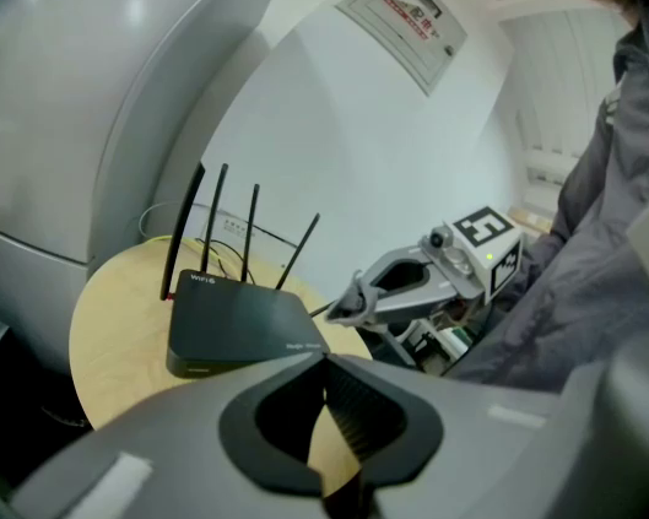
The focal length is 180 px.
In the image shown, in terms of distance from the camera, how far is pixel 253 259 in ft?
1.846

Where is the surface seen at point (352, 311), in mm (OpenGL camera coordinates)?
(27, -49, -171)

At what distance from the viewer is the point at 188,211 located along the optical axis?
19.9cm

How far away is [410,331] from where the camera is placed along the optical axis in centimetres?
146.6

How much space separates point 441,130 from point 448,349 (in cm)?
126.9

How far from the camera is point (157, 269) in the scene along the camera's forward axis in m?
0.271

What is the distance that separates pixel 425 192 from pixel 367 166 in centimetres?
30.5

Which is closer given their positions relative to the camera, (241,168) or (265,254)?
(241,168)

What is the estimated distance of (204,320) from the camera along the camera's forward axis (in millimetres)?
208

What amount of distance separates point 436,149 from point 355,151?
0.387m

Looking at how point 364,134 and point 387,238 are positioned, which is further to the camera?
point 387,238

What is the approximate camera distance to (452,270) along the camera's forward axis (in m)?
0.182

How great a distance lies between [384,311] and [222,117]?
2.627ft

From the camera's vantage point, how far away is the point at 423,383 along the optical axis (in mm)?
65

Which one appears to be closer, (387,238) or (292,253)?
(292,253)

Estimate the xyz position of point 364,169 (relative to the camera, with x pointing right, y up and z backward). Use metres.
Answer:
(0.140, 0.310, -0.602)

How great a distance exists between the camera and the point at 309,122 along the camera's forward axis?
0.489 metres

